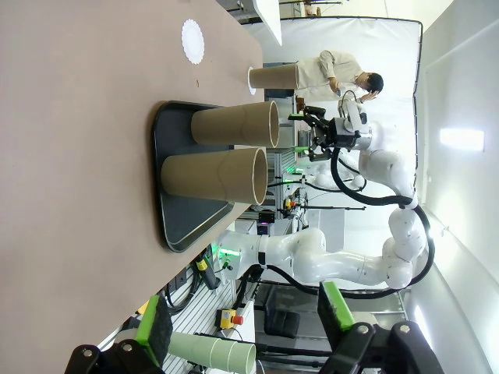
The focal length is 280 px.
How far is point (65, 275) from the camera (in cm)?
25.8
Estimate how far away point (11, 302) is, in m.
0.184
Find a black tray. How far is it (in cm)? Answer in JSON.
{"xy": [185, 217], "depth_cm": 54.2}
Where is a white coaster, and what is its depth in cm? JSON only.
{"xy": [192, 40], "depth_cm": 51.8}
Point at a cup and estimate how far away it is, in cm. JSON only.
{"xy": [248, 124], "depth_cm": 47.6}
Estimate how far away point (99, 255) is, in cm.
31.5
